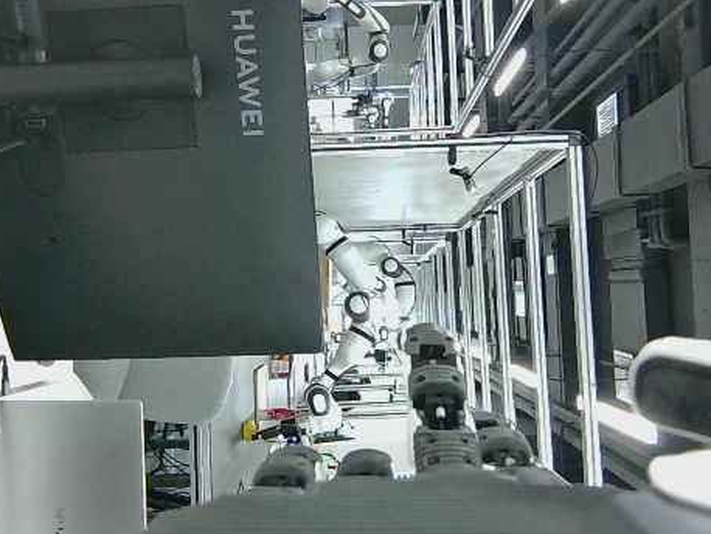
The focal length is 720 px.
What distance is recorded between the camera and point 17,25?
608 millimetres

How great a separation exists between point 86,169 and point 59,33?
11.9 cm

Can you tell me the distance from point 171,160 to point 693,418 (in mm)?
574

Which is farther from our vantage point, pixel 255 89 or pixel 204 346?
pixel 204 346

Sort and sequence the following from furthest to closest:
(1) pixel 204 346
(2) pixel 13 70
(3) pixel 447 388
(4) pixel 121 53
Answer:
1. (1) pixel 204 346
2. (4) pixel 121 53
3. (2) pixel 13 70
4. (3) pixel 447 388

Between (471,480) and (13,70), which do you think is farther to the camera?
(13,70)

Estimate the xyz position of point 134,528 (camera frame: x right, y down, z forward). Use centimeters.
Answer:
(-25.0, 29.6, 81.3)

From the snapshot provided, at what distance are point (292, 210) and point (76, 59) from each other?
22.7cm

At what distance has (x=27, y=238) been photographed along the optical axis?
686 millimetres

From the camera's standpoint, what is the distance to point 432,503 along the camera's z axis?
94 millimetres

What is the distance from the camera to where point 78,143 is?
656mm

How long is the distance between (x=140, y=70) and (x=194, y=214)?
0.462 feet

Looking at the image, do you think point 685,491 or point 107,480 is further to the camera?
point 107,480

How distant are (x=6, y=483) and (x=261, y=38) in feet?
1.833

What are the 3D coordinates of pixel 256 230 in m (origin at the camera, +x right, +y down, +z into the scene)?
(-0.091, -0.034, 0.667)

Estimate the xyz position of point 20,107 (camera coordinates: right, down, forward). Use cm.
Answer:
(-29.7, -14.1, 64.5)

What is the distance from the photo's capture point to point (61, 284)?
2.282ft

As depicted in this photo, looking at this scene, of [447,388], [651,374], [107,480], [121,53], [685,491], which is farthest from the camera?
[107,480]

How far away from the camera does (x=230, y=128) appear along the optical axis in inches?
25.30

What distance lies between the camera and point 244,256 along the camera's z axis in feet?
2.212

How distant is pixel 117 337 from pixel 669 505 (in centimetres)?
68.7

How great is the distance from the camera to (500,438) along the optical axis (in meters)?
0.172

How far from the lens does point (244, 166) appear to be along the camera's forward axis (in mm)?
652
